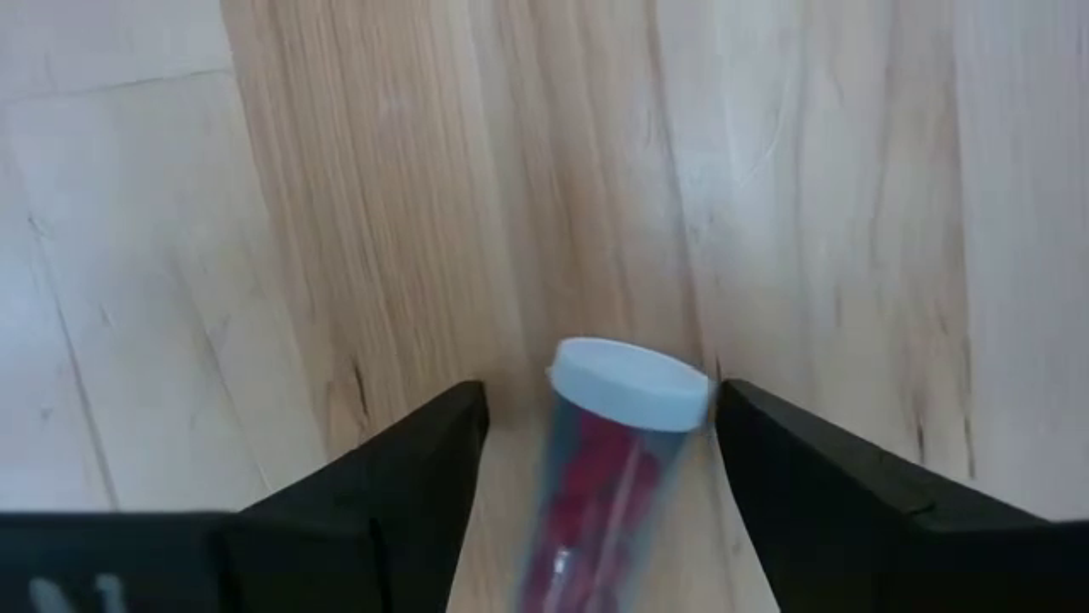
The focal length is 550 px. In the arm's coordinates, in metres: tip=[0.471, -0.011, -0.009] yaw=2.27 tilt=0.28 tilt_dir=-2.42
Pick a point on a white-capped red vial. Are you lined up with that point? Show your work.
White-capped red vial: at (611, 460)
Going straight down, the gripper lands at: (604, 402)
Gap right in the image ~ 0.001 m
Gap up in the image ~ -0.008 m
Image right, in the arm's axes = (cos(yaw), sin(yaw)) = (cos(2.27), sin(2.27)) = (-0.644, 0.765)
Image up, in the arm's axes = (-sin(yaw), cos(yaw)) = (-0.765, -0.644)
Move = gap right * image right + gap up * image up = 0.001 * (-0.644, 0.765) + (-0.008) * (-0.765, -0.644) = (0.005, 0.006) m
New position = tip + move = (0.471, -0.011) + (0.005, 0.006) = (0.476, -0.005) m
Length of the move = sqrt(0.005**2 + 0.006**2) = 0.008 m
Lined up (within 0.02 m)? 0.008 < 0.02, so yes
